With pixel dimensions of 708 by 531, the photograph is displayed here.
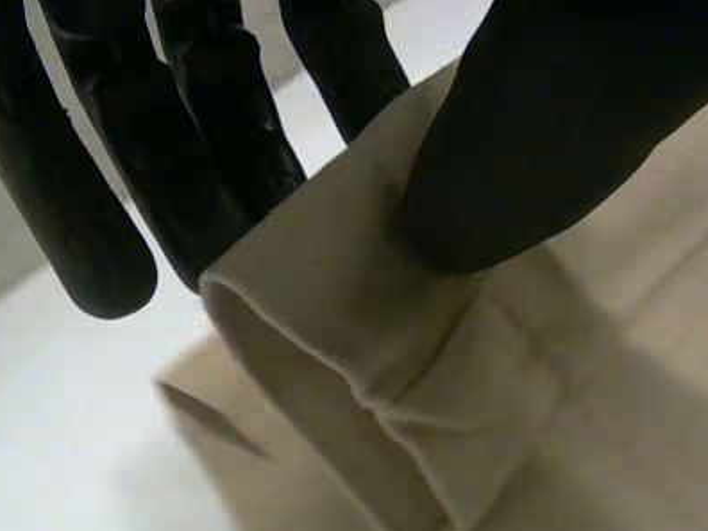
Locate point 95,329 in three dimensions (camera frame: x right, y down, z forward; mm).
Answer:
(-191, 48, 504)

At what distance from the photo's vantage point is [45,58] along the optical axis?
1.990 ft

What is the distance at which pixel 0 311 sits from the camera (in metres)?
0.590

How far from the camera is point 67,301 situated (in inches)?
21.80

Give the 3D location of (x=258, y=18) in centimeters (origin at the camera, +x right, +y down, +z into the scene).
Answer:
(-9.8, -25.0, 71.9)

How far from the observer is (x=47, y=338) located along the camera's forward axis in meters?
0.517

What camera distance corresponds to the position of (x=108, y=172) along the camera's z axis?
2.168 ft

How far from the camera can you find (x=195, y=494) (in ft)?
1.217

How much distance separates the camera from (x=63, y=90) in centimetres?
62.2

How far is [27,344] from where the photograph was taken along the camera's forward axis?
1.711 feet

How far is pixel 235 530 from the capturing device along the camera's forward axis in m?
0.350
